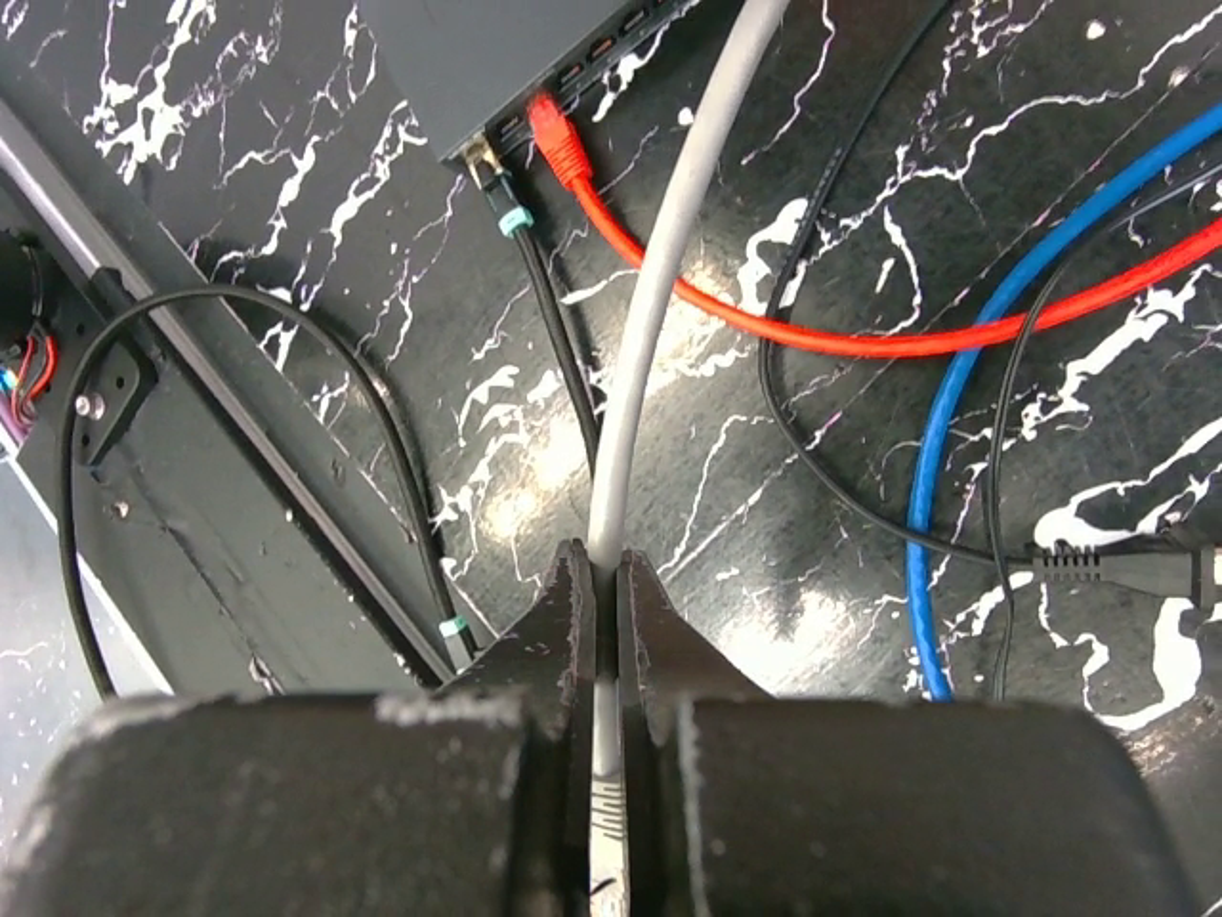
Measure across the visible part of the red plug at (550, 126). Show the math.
Real span ≈ 3.4 cm
Edges: (536, 98), (577, 180)
Span in the image = √((577 − 536)² + (180 − 98)²) = 92 px
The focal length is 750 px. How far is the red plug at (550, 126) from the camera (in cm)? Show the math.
Depth = focal length × real span ÷ span in the image = 750 × 3.4 ÷ 92 = 27.7 cm
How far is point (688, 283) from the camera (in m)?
0.252
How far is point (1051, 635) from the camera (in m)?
0.230
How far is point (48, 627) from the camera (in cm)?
41.0
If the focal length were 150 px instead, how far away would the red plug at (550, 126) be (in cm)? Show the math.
Depth = focal length × real span ÷ span in the image = 150 × 3.4 ÷ 92 = 5.5 cm
